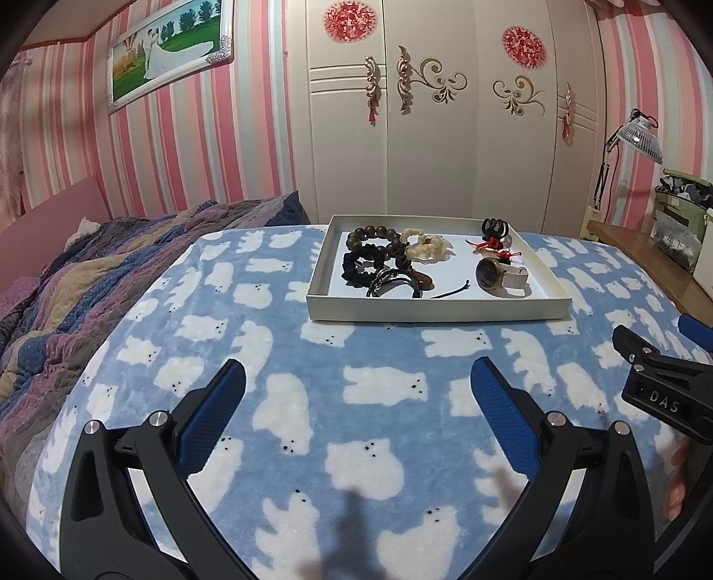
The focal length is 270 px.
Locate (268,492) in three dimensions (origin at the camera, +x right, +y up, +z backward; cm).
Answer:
(-6.3, -15.1, -15.0)

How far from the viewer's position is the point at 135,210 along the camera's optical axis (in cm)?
181.3

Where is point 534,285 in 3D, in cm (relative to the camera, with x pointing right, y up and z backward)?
(26.8, -0.1, -35.2)

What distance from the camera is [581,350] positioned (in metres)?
0.24

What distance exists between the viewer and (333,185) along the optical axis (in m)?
1.15

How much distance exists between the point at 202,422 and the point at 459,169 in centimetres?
124.1

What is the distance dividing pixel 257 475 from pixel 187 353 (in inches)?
6.48

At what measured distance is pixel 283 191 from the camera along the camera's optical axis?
175.6 centimetres

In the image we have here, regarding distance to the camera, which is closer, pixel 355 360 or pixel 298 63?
pixel 355 360

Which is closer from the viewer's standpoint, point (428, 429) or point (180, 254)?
point (428, 429)

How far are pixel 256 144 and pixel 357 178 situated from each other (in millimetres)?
934

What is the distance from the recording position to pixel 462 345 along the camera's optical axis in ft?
0.88

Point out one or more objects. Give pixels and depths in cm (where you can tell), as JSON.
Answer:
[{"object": "white wardrobe", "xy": [428, 112], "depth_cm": 93.9}, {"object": "white strap", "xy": [514, 277], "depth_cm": 31.5}, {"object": "shallow white tray", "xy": [437, 309], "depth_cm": 28.5}, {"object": "cream scrunchie", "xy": [426, 246], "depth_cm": 39.5}, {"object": "blue bear-print blanket", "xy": [383, 357], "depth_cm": 26.2}, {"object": "thin black tie", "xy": [452, 290]}]

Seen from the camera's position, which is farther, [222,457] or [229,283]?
[229,283]

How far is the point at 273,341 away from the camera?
0.916ft

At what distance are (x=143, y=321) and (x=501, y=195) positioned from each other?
134.4 cm

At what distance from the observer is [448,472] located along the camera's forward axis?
6.39 inches

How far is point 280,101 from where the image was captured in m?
1.41
